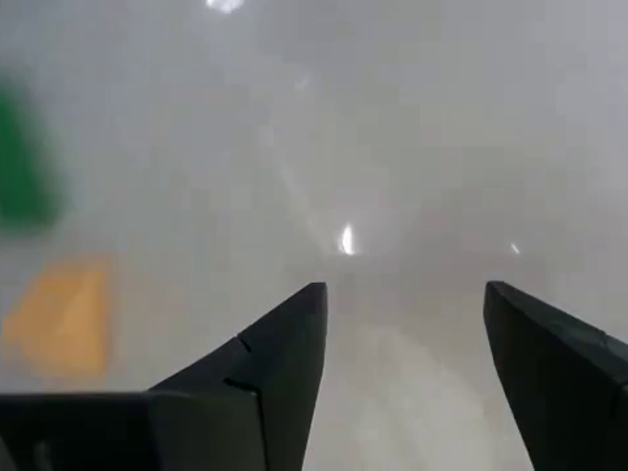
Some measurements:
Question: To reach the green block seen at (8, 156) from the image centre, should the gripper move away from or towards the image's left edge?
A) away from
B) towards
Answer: B

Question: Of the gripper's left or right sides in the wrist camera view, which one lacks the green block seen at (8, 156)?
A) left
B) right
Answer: B

